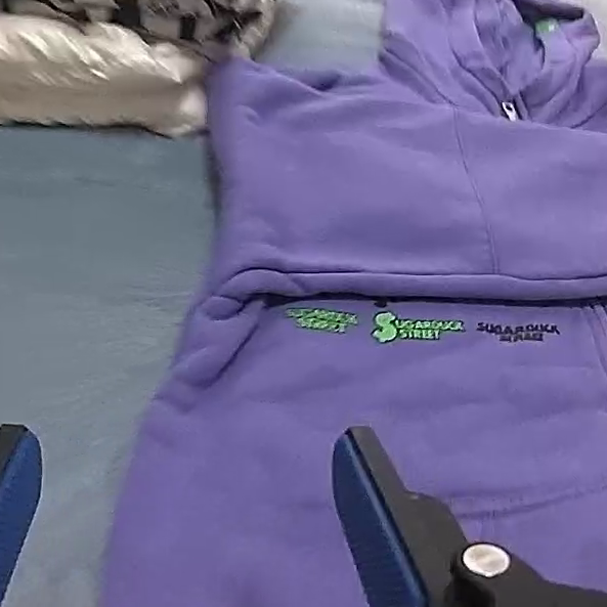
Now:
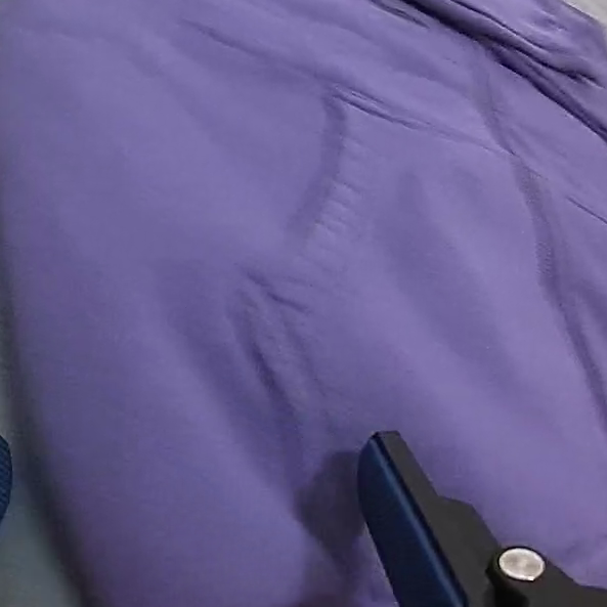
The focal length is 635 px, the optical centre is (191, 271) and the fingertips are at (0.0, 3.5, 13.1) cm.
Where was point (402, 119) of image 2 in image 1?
[526, 503]
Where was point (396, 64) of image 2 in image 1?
[520, 417]
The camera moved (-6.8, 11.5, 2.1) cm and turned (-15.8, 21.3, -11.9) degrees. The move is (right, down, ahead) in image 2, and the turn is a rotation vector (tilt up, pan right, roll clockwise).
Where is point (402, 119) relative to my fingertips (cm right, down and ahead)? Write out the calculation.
Match in image 1: (526, 503)
Lens distortion: too large to triangulate
Depth by eye: about 26.4 cm
Right of the camera: about 9.3 cm
Down from the camera: about -6.7 cm
Offset = (right, down, depth) - fingertips = (9.3, -6.7, 26.4) - (0.0, 3.5, 13.1) = (9.3, -10.2, 13.3) cm
Between the fingers? no
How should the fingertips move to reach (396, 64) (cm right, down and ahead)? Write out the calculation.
Match in image 1: (520, 417)
Lens distortion: too large to triangulate
Depth by eye: about 29.8 cm
Right of the camera: about 10.4 cm
Down from the camera: about -10.5 cm
Offset = (right, down, depth) - fingertips = (10.4, -10.5, 29.8) - (0.0, 3.5, 13.1) = (10.4, -14.0, 16.7) cm
Between the fingers? no
